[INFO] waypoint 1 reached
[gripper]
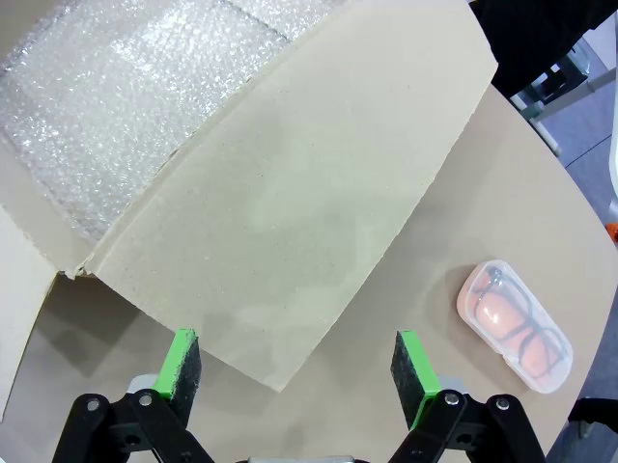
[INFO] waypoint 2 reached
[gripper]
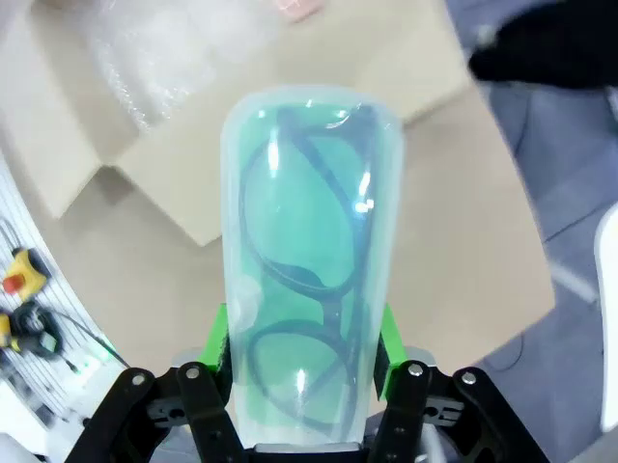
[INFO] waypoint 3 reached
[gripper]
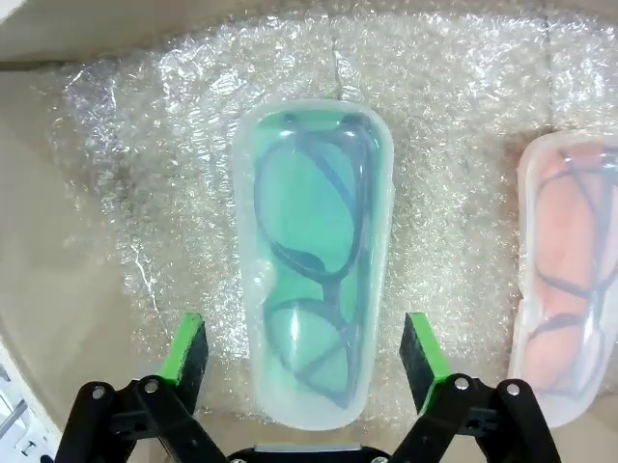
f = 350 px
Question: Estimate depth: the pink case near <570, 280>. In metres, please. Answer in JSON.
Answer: {"answer_m": 0.128}

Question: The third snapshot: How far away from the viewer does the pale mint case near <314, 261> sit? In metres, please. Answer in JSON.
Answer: {"answer_m": 0.158}

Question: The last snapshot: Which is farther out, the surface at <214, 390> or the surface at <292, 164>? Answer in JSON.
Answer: {"answer": "surface at <214, 390>"}

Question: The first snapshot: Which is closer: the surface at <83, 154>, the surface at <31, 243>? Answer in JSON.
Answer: {"answer": "surface at <31, 243>"}

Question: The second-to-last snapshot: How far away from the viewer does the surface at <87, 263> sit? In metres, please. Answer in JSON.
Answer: {"answer_m": 0.418}

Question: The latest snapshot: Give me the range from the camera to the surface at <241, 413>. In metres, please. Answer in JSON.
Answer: {"answer_m": 0.226}

